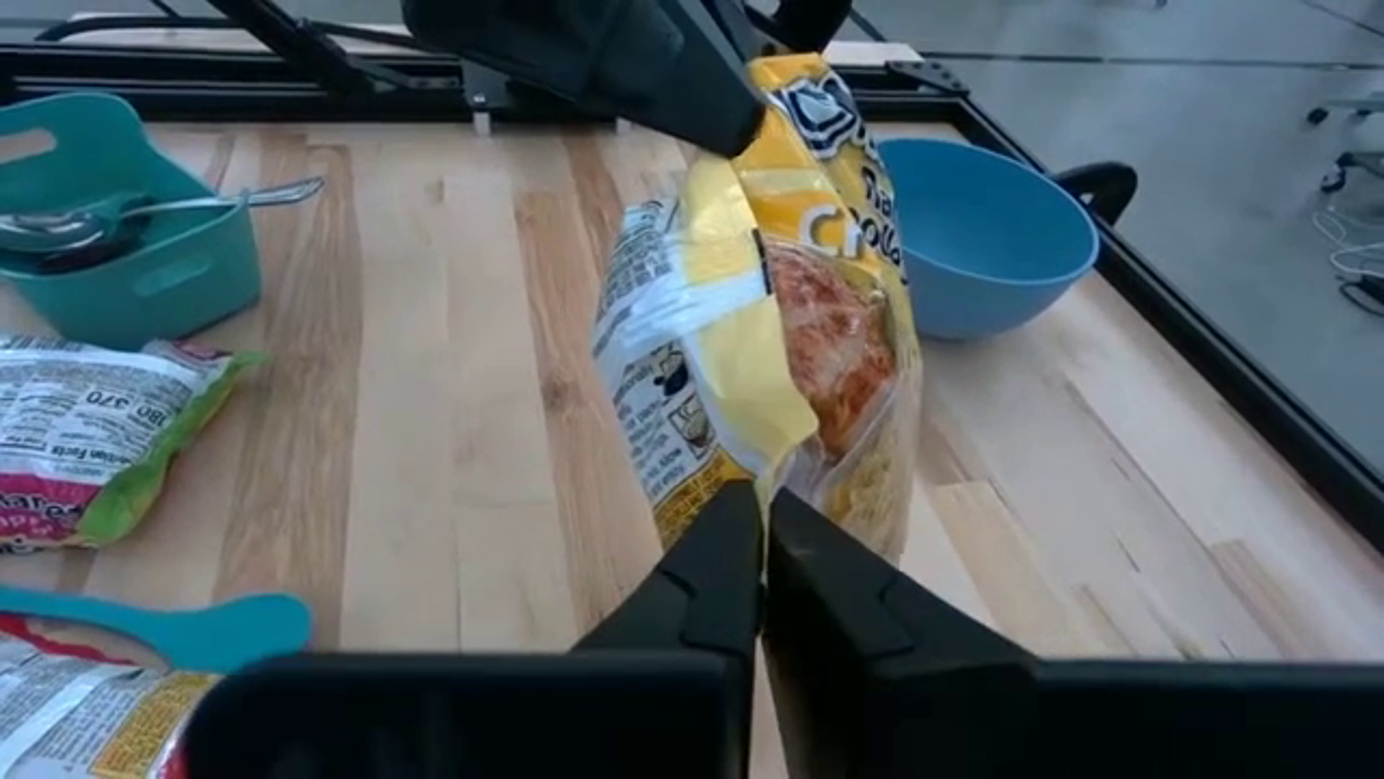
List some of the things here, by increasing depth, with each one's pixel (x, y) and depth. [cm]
- white red snack bag: [65, 713]; 20.3 cm
- blue plastic spoon: [228, 637]; 24.6 cm
- pink green snack bag: [89, 436]; 25.8 cm
- teal plastic basket: [189, 271]; 33.0 cm
- metal spoon: [31, 232]; 35.7 cm
- blue bowl: [989, 241]; 45.6 cm

